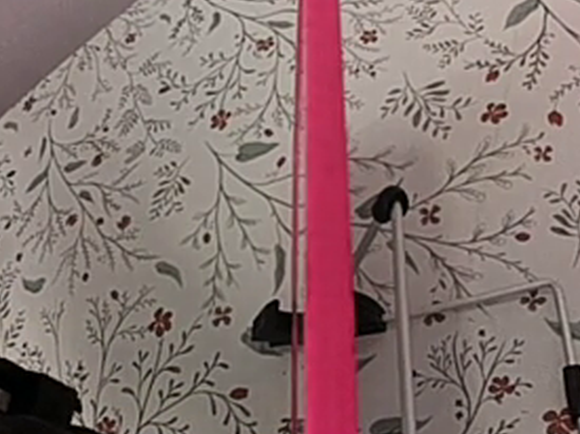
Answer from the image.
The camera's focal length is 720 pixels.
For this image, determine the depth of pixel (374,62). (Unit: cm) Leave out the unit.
49.7
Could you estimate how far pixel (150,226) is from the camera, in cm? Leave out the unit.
50.6
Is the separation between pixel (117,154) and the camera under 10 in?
Nope.
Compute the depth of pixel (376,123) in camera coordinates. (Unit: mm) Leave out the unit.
466
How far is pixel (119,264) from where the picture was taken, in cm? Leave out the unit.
50.1
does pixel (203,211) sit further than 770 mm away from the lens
Nope.
